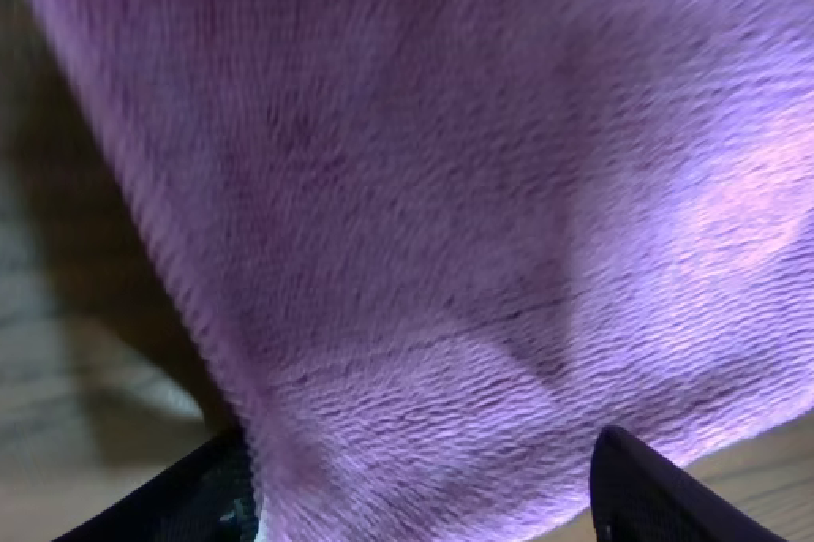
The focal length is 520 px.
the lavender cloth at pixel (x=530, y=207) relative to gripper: 2.0 cm right, 4.1 cm up, 1.9 cm forward.
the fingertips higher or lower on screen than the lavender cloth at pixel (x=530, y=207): Lower.
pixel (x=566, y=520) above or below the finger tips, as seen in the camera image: Below.
